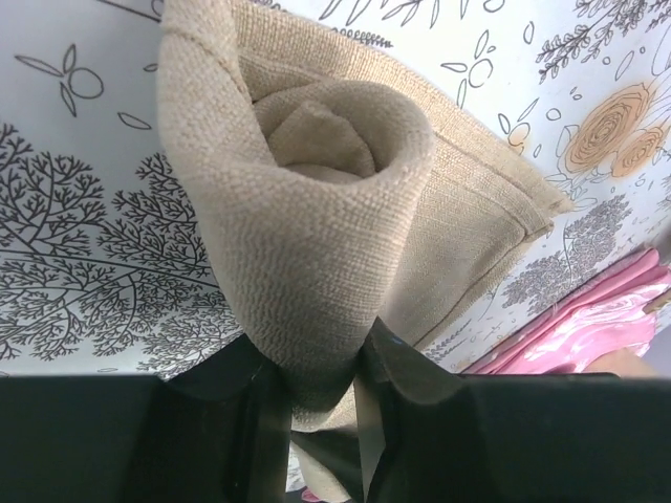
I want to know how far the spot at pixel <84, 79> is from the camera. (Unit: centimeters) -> About 7.4 centimeters.
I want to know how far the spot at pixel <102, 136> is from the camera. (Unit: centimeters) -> About 8.3 centimeters.
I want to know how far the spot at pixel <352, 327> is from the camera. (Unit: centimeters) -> About 9.4 centimeters.
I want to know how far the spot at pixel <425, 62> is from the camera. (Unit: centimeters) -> About 10.3 centimeters.
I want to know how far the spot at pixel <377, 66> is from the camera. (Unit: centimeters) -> About 9.7 centimeters.
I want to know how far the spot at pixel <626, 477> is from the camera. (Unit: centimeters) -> About 2.9 centimeters.
